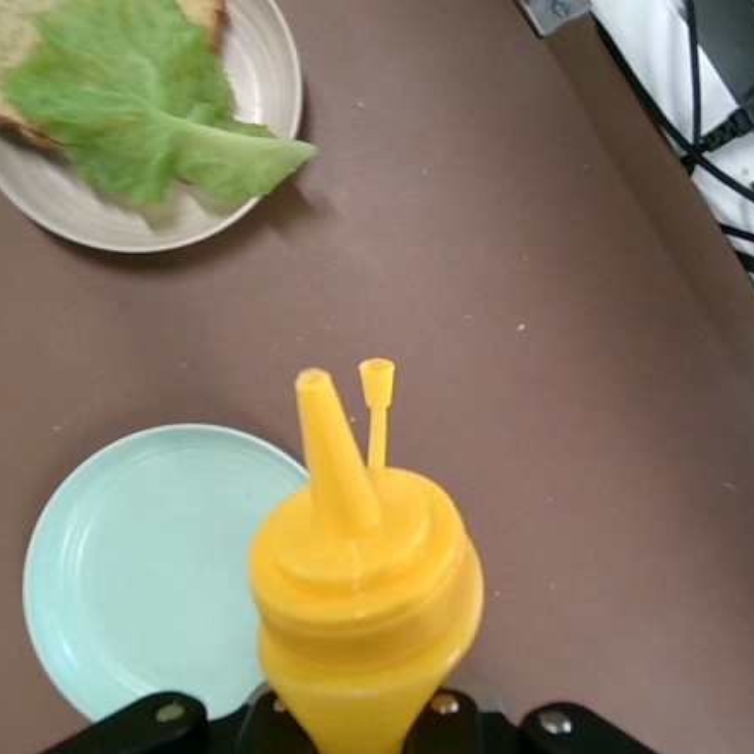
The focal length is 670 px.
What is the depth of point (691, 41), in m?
0.441
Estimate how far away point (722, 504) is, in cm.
44.8
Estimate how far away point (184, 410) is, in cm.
42.3
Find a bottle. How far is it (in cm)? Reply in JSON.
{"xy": [364, 592], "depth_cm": 10.4}
